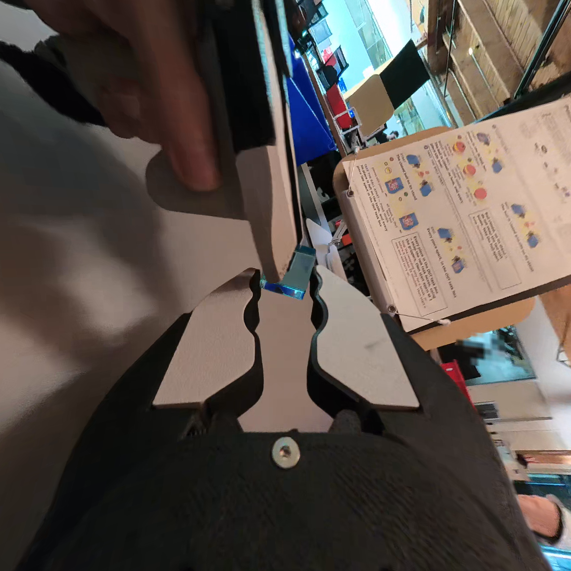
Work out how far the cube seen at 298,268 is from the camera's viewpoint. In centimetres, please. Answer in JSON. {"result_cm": 12}
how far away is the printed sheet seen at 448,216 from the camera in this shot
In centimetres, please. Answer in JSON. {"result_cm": 38}
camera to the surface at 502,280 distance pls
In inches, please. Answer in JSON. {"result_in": 15}
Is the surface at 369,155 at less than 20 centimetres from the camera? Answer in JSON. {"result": false}
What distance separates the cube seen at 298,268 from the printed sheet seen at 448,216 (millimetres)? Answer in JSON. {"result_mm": 377}
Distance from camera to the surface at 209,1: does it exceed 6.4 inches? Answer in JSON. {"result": false}
